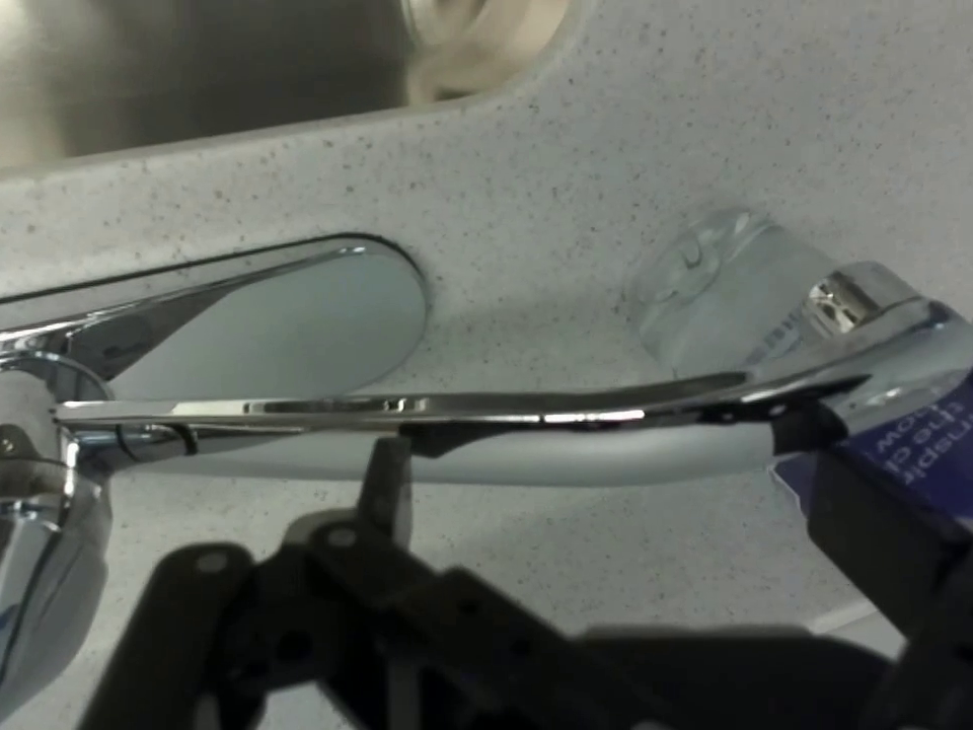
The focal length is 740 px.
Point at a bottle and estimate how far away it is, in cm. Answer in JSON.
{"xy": [724, 285], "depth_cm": 29.3}
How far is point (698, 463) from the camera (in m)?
0.16
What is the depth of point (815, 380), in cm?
15.2
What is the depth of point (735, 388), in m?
0.15
